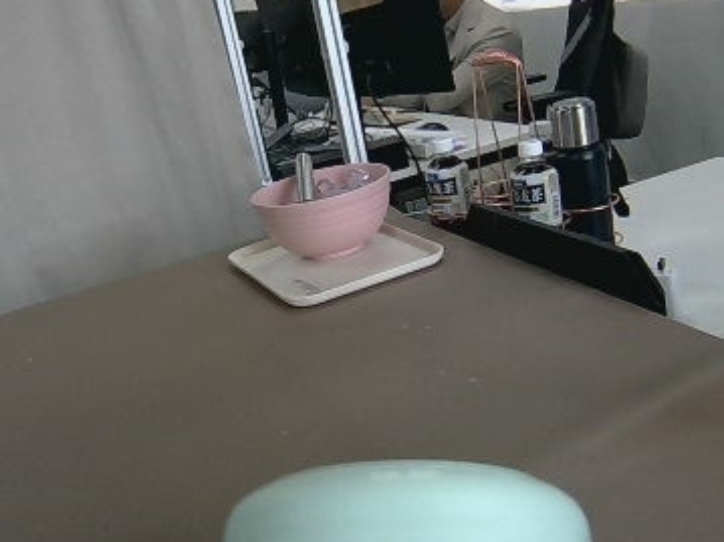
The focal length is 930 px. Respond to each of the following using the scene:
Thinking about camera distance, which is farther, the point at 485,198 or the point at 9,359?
the point at 485,198

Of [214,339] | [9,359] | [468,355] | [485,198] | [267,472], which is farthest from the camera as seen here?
[485,198]

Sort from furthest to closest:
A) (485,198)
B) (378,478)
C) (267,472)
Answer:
(485,198) > (267,472) > (378,478)

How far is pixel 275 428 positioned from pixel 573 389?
0.26m

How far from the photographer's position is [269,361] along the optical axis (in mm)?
989

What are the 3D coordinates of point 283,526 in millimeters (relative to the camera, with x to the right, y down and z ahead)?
(-11, 35, 125)

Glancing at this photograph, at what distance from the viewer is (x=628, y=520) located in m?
0.61

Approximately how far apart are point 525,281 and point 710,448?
0.41m

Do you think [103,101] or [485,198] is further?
[103,101]

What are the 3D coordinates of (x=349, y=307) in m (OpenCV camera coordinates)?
(-0.014, 0.043, 1.101)

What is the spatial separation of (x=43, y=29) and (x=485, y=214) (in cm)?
110.3

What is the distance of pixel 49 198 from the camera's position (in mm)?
1910

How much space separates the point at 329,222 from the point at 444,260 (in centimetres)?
16.2

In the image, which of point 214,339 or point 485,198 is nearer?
point 214,339

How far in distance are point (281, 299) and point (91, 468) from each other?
393mm

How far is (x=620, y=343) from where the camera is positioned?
0.86 m

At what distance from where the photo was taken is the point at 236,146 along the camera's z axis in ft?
6.69

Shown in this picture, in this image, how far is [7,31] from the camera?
6.004 feet

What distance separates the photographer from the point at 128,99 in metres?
1.94

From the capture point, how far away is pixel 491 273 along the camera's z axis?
1.11 m

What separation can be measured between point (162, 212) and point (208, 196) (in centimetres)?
10.7

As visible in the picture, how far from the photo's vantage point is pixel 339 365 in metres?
0.94

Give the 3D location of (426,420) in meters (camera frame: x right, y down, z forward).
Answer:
(0.055, 0.128, 0.799)
